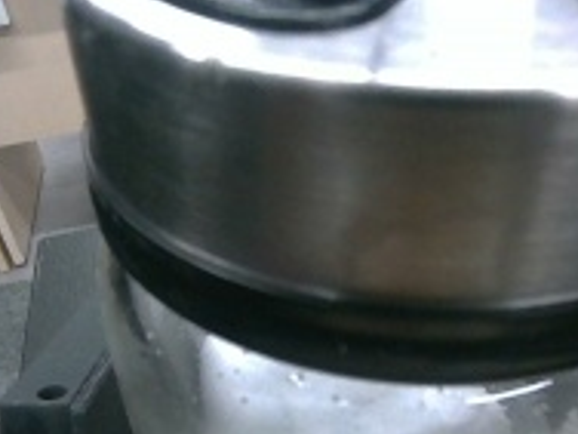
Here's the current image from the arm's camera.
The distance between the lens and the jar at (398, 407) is 2 inches.
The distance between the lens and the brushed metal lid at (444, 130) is 2 inches.
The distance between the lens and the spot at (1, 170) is 66 inches.
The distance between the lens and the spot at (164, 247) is 2 inches.
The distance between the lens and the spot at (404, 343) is 2 inches.
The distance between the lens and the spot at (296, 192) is 2 inches.
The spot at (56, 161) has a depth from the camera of 83 inches.
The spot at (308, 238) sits 2 inches from the camera.
